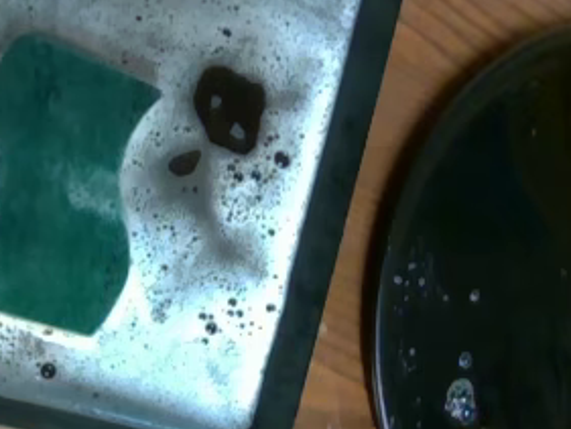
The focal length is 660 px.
Calculate the distance from the tray at (x=429, y=373) to the sponge at (x=47, y=175). In cm, please. 23 cm
Estimate depth: the basin at (x=74, y=425). In cm, please. 27 cm
Roughly how far is the basin at (x=74, y=425) from the spot at pixel (x=210, y=271) in the actual scene (cm)? 9 cm
Taking the spot at pixel (x=102, y=43) as the reference, how far behind it is the tray at (x=429, y=373) in depth (cm)? 7 cm
Calculate the distance from the spot at pixel (x=439, y=86) to the spot at pixel (x=19, y=127). In cm, please. 24 cm
If you stretched a string from the spot at pixel (x=108, y=334) straight to the spot at pixel (x=102, y=43), how long would it be (cm)? 13 cm
Which object, the spot at pixel (x=439, y=86) or the spot at pixel (x=108, y=334), has more distance to the camera? The spot at pixel (x=439, y=86)
Looking at this photo, is the spot at pixel (x=80, y=200) farther from the camera than the spot at pixel (x=210, y=271)? No
